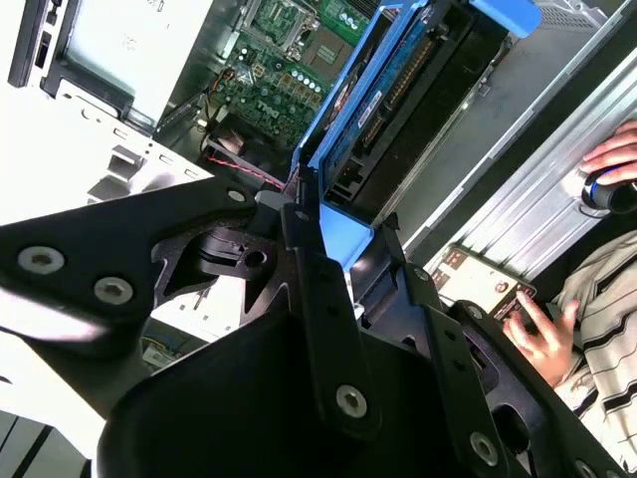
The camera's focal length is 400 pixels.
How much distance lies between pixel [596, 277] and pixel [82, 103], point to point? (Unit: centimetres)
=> My estimate is 85.6 cm.
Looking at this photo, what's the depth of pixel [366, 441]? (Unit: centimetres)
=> 6.1 cm.
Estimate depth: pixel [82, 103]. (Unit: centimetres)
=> The depth is 28.9 cm.
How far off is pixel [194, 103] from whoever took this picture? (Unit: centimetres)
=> I'd estimate 41.5 cm.
